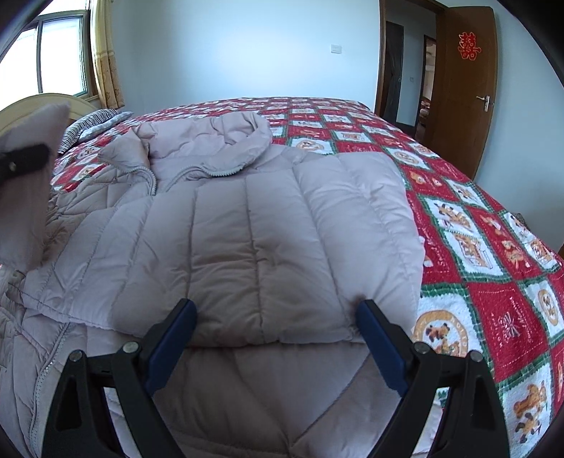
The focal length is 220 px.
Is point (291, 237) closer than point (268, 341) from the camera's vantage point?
No

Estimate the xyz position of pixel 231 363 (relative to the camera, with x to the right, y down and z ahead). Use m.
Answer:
(-0.025, 0.066, 0.091)

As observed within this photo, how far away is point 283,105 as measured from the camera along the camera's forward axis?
80.3 centimetres

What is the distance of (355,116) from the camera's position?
636 mm

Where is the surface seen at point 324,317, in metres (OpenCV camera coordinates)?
(0.021, 0.044, 0.101)

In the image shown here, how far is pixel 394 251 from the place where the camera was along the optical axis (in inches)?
4.81

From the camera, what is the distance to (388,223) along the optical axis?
139mm

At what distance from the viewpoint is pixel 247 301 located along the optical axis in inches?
4.37

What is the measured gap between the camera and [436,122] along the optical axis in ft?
5.900

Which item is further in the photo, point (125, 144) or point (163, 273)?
point (125, 144)

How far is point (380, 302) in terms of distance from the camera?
4.12 inches

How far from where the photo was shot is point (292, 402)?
0.076 meters

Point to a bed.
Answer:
[478, 248]

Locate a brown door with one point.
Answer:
[464,76]

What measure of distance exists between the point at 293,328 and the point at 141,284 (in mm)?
98

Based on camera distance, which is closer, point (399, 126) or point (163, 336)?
point (163, 336)

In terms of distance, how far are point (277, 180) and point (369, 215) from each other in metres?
0.088

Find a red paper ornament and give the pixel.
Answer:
(468, 46)

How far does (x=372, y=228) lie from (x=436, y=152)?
260.0cm

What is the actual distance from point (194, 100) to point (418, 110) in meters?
3.672
